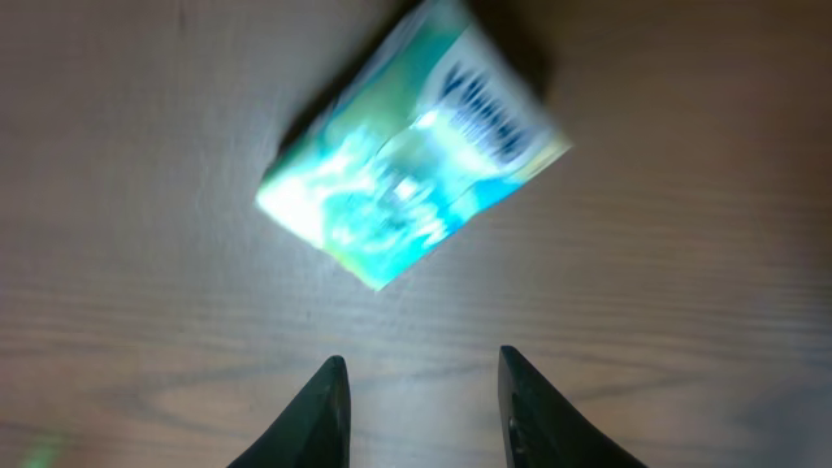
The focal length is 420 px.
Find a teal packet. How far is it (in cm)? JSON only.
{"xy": [434, 137], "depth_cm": 10.7}
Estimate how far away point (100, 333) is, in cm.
18.5
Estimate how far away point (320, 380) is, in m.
0.080
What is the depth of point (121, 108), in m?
0.132
